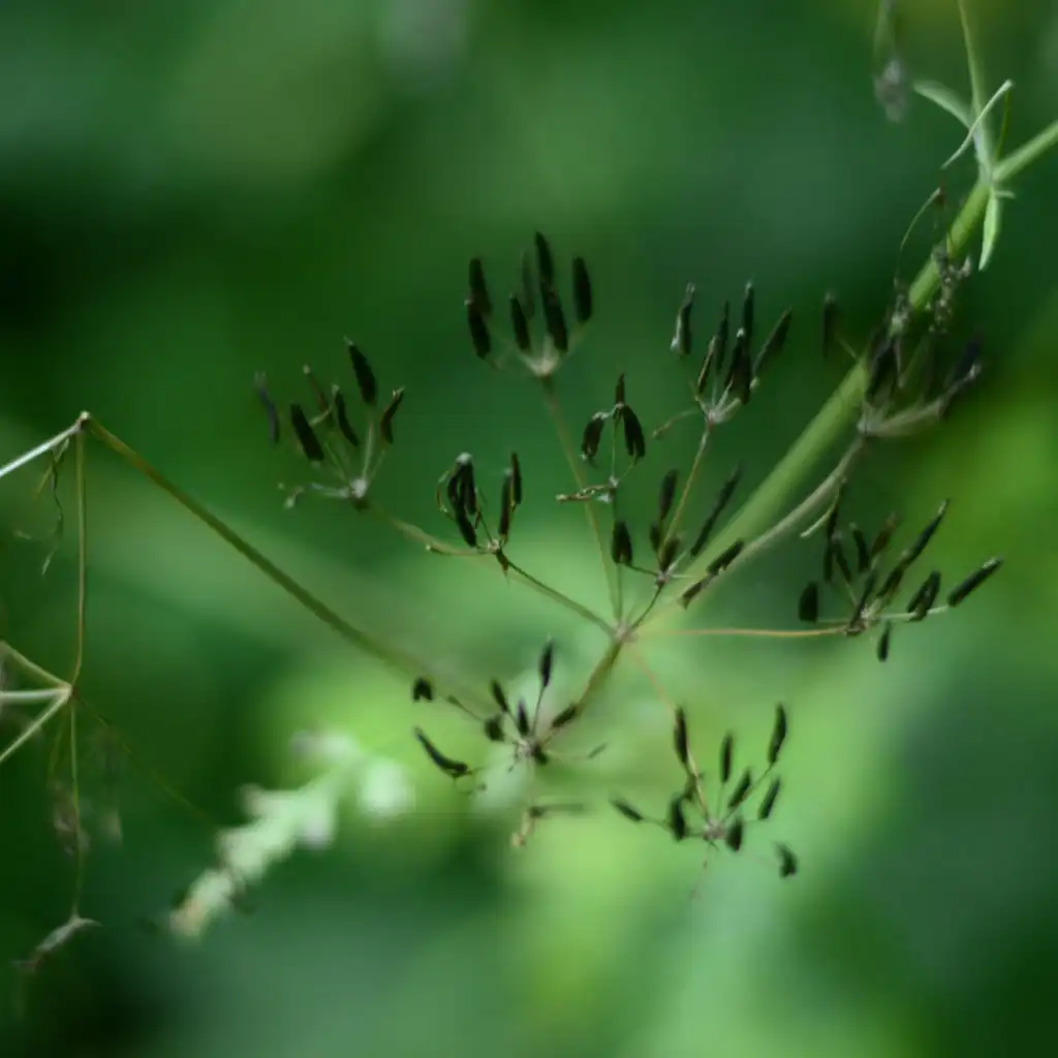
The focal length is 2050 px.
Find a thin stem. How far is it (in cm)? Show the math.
Position in the image: (268, 565)
Edges: (87, 419), (439, 682)
Apparent size = √((439 - 87)² + (682 - 419)²) = 439 px
True size ≈ 4.2 cm
Depth = focal length × true size / apparent size = 2050 × 4.2 / 439 = 19.6 cm
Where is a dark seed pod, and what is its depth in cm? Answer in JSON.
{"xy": [715, 512], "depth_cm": 18.1}
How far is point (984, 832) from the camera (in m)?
0.260
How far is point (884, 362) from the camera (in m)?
0.185
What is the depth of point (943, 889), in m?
0.258
